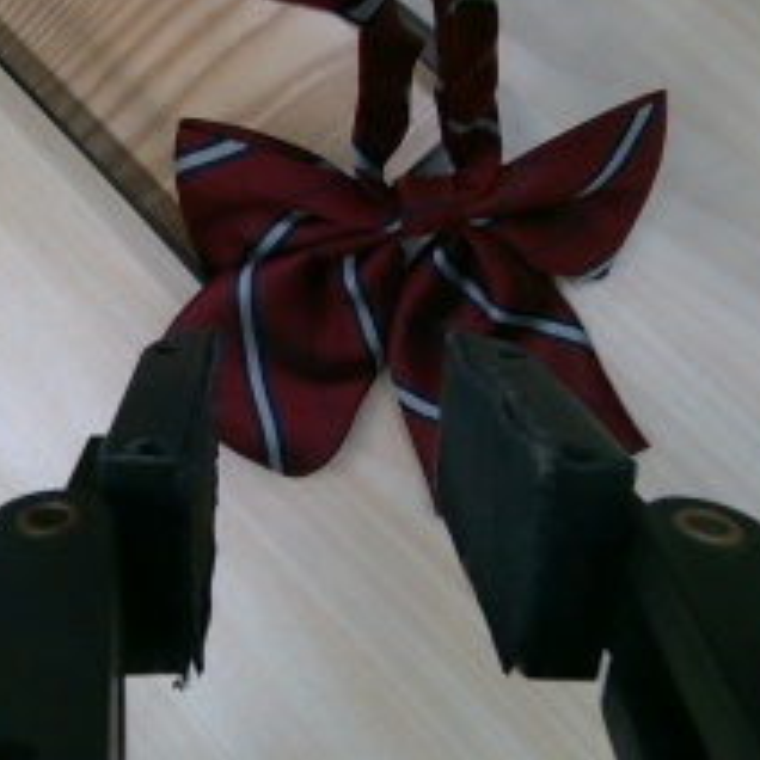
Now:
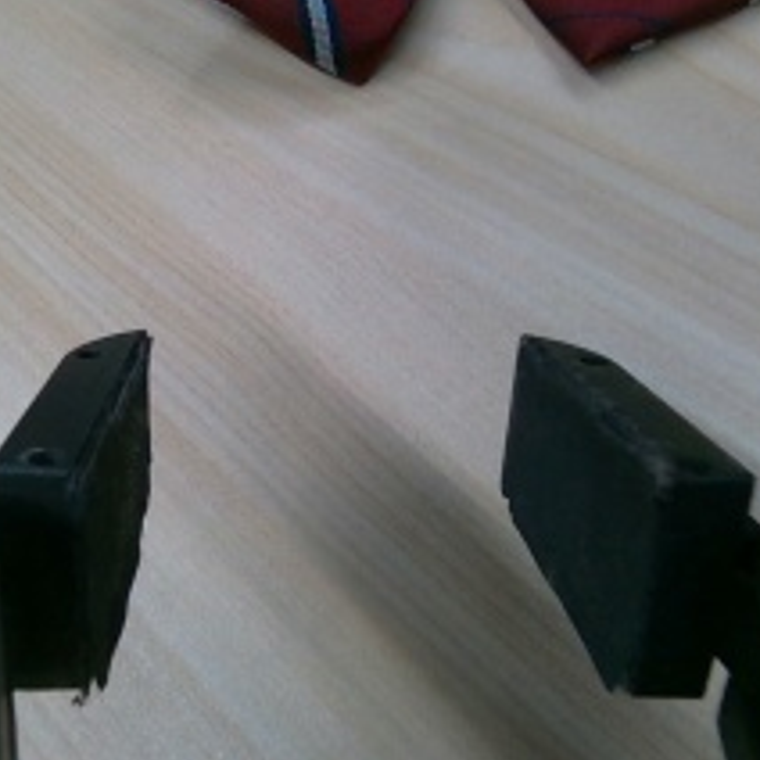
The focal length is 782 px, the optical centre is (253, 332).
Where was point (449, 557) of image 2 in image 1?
out of view
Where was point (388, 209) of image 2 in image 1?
[305, 572]
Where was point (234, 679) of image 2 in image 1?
out of view
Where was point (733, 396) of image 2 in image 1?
[475, 738]
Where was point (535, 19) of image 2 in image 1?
[422, 454]
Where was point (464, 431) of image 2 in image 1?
[325, 727]
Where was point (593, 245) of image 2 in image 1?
[421, 627]
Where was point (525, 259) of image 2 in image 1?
[380, 627]
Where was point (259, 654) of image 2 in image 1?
out of view
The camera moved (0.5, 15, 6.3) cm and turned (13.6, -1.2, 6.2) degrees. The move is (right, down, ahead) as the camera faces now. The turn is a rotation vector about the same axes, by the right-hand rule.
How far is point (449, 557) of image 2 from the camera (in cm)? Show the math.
In image 1: out of view, so can't triangulate
Depth ≈ 12.8 cm
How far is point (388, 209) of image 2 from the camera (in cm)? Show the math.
In image 1: (305, 572)
Lens distortion: small
Corrected for the turn = (305, 572) rotated by (-13.6, 1.2, -6.2) degrees = (368, 787)
Shift in y = 787 − 209 = 578 px
Pixels from centre = 787 − 332 = 455 px
Depth = (focal length × move down − pixels from centre × move ahead) ÷ shift = (782 × 15 − 455 × 6.3) ÷ 578 = (11730 − 2866.5) ÷ 578 = 8863.5 ÷ 578 = 15.3 cm
